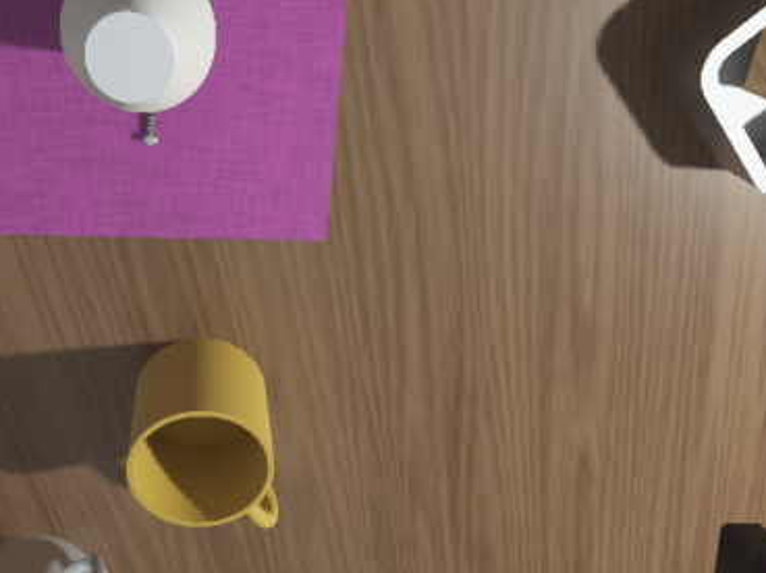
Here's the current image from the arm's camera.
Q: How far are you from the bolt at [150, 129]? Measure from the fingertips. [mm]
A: 352 millimetres.
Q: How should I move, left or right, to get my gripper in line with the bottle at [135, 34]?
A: Left.
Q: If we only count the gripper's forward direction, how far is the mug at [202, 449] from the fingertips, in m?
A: 0.391 metres.
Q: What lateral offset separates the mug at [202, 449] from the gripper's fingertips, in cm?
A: 6.5 centimetres left.
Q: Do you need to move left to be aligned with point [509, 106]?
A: Nope.
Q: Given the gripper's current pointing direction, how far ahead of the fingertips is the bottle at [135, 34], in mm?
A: 194 millimetres.
